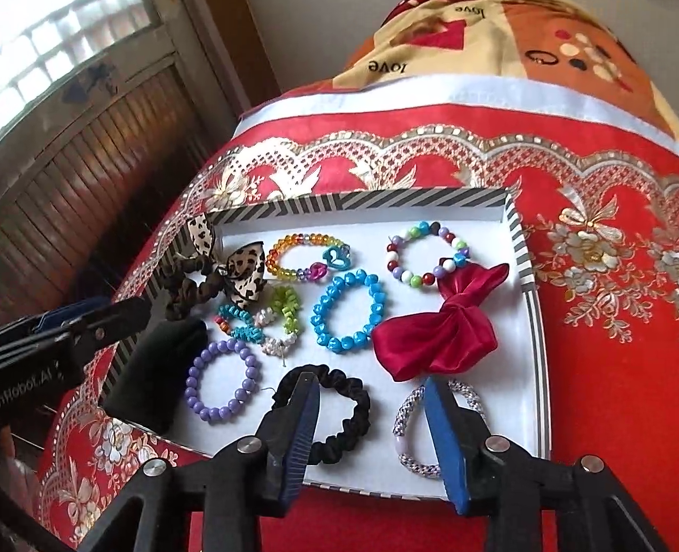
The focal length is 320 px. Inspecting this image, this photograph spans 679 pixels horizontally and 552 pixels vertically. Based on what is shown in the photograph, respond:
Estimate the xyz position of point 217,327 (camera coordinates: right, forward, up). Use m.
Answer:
(-0.108, 0.268, -0.043)

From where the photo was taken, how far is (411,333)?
196 millimetres

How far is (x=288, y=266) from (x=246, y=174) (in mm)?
194

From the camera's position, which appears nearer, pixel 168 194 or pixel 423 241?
pixel 423 241

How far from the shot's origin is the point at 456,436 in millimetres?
77

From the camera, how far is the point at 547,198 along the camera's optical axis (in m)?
0.257

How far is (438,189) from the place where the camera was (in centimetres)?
25.1

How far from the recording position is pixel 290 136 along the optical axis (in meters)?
0.394

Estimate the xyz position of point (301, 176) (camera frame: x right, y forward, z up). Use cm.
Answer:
(-4.4, 36.1, 11.4)

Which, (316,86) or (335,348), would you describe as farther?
(316,86)

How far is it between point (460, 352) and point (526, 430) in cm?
6.3

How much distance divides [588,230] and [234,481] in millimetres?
312

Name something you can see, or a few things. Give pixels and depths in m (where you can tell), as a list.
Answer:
- striped tray (519, 243): 0.202 m
- red satin bow (435, 335): 0.188 m
- red floral bedspread (653, 296)

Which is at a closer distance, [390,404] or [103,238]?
[390,404]

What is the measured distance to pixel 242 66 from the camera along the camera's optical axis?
0.621 m

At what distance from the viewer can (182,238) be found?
0.326 m

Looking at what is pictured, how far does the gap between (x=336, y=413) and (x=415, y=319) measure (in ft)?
0.259

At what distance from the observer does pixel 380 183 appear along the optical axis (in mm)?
323
